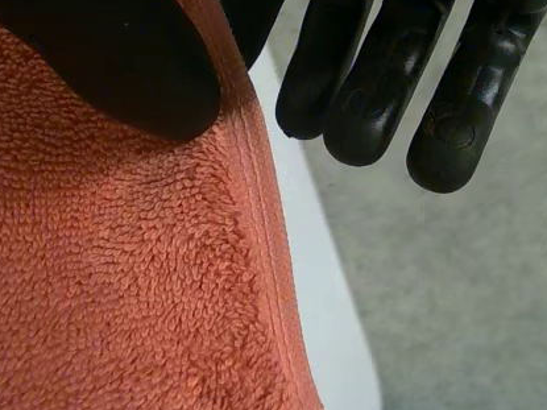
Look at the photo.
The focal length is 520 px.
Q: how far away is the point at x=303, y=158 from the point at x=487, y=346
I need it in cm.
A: 28.1
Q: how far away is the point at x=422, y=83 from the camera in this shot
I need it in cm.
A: 51.4
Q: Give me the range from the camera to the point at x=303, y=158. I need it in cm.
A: 53.0
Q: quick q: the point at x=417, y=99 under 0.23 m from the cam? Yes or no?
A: no
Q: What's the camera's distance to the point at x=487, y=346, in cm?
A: 55.8
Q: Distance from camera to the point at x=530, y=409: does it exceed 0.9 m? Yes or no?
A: no
